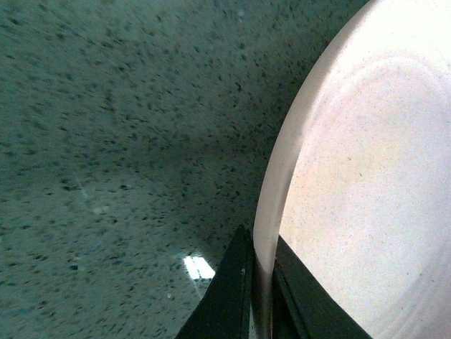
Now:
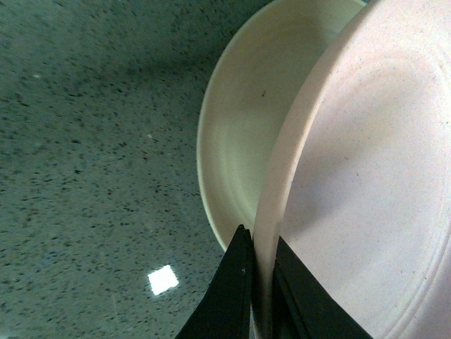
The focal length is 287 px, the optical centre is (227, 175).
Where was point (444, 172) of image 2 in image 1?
out of view
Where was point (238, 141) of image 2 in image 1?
out of view
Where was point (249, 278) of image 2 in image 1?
on the gripper
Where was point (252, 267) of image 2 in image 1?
on the gripper
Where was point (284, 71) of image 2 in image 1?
out of view
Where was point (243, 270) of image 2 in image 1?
on the gripper
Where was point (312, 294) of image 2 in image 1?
on the gripper
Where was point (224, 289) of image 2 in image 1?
on the gripper
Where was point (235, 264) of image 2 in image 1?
on the gripper
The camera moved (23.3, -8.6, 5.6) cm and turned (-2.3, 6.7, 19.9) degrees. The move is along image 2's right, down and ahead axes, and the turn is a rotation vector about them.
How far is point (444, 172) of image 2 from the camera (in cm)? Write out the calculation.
In image 1: out of view, so can't triangulate
Estimated depth ≈ 17.6 cm
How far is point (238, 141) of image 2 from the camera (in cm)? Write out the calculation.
In image 1: out of view, so can't triangulate
Estimated depth ≈ 19.1 cm
